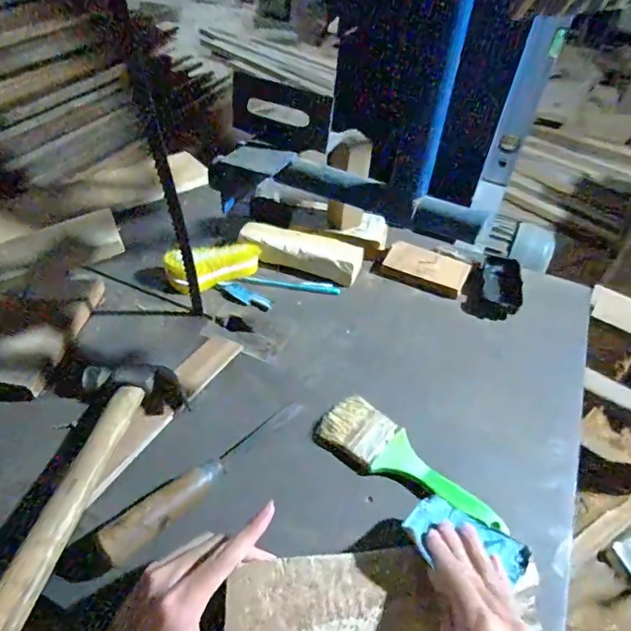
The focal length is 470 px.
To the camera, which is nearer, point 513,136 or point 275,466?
point 275,466

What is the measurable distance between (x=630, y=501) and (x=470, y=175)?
102.3 cm

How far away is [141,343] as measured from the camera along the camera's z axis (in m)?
0.55

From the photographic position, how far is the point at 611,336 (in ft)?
4.14

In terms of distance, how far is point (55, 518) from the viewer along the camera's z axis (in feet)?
1.23

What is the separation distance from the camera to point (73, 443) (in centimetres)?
47.3

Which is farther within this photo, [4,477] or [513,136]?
[513,136]

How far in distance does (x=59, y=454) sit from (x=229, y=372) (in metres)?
0.18

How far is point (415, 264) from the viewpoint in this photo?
2.235 feet

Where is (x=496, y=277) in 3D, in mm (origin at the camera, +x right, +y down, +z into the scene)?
(261, -55, 679)

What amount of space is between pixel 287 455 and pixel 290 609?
148 millimetres

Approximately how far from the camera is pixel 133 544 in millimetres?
389

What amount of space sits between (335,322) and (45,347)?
34.1 centimetres

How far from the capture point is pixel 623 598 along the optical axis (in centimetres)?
108.6

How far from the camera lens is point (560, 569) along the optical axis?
42.1 cm

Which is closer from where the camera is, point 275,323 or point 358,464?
point 358,464

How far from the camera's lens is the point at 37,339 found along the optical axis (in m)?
0.54

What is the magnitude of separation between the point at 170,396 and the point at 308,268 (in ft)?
0.88

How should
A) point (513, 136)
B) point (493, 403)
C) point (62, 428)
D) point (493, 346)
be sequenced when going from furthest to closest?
1. point (513, 136)
2. point (493, 346)
3. point (493, 403)
4. point (62, 428)

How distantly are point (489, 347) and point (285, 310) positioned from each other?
0.891 feet

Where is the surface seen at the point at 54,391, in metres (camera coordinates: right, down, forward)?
(-0.278, 0.081, 0.502)

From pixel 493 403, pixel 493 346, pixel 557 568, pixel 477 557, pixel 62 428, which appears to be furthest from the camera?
pixel 493 346

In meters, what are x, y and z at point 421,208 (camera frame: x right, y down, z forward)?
(0.086, -0.086, 0.381)
